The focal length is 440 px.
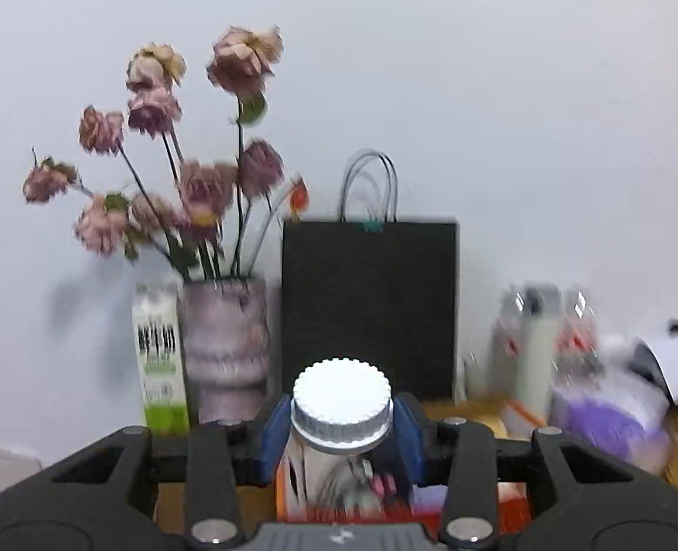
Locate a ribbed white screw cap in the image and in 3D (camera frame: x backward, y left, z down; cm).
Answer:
(342, 401), at (-13.9, -0.1, 4.1)

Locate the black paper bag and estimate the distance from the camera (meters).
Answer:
(370,308), 0.612 meters

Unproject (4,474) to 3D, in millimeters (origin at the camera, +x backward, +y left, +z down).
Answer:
(-727, 797, 457)

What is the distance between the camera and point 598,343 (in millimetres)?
698

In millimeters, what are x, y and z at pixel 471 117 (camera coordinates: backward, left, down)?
(-691, -225, -272)

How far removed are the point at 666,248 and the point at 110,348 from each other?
1119 mm

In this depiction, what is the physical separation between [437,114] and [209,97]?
38.5 cm

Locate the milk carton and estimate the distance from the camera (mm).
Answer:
(161, 360), 617 mm

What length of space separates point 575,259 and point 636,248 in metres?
0.158

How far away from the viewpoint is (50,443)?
0.734 metres

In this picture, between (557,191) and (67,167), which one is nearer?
(67,167)

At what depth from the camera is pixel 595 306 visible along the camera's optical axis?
0.726 m

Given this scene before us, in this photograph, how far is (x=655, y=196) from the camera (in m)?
0.715

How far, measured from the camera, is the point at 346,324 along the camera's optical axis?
24.13 inches

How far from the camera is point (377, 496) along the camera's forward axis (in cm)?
40.7

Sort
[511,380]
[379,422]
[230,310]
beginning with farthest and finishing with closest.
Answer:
[511,380], [230,310], [379,422]

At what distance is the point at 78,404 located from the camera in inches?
28.60

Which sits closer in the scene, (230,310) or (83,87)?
(230,310)

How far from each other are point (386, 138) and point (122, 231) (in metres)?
0.431

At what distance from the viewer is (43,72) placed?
0.657 m
